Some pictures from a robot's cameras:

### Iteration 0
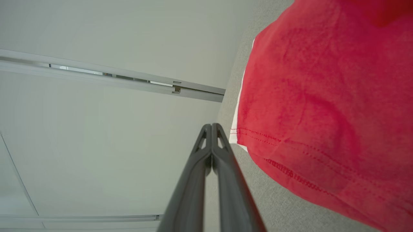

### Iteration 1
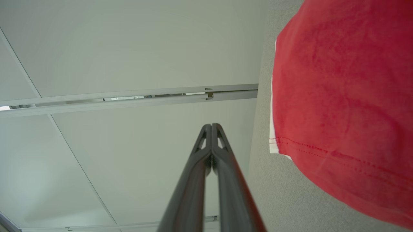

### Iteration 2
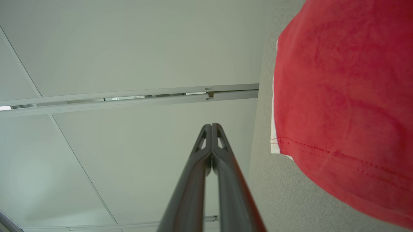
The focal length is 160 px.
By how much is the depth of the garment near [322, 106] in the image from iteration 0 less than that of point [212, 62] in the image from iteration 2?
21.9 inches
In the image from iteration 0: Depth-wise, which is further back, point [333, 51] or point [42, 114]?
point [42, 114]
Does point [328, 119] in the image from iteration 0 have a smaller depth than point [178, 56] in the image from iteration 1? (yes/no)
yes
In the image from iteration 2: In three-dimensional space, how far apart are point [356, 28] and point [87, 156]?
~39.9 inches
